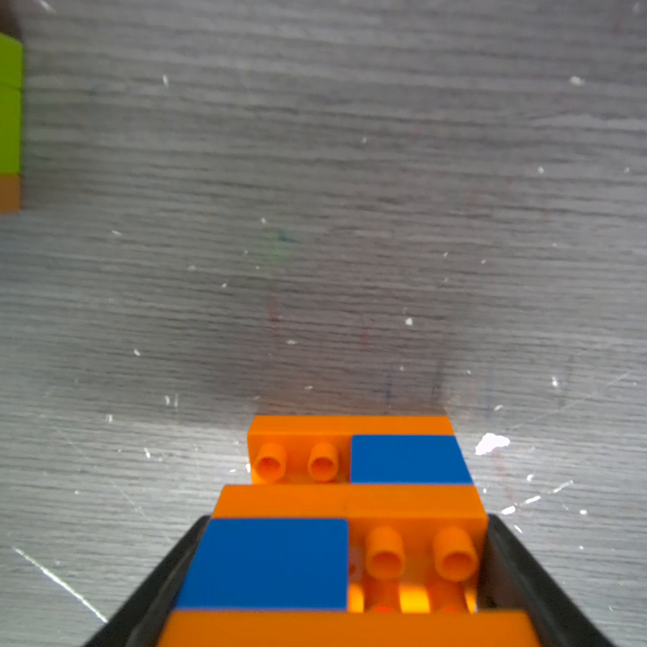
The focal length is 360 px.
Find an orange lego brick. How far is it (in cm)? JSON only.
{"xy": [494, 625], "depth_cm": 6.2}
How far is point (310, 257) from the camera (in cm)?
10.0
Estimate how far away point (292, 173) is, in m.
0.093
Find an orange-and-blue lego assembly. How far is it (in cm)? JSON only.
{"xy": [310, 560], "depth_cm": 7.4}
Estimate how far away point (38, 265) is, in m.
0.103
